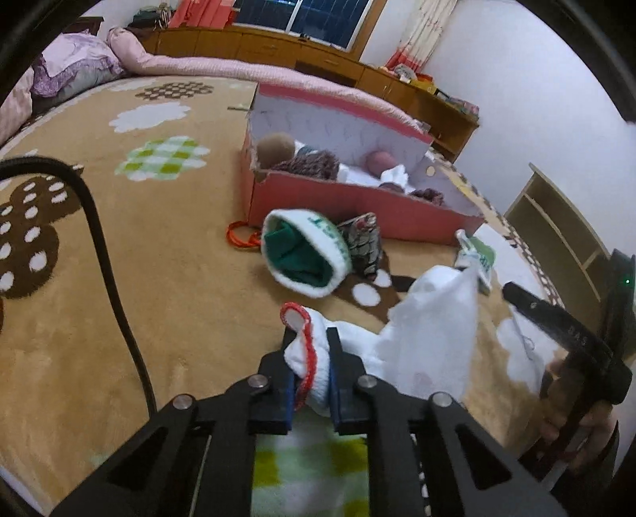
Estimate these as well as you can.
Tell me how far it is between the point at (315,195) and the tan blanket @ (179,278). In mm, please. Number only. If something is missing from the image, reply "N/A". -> 106
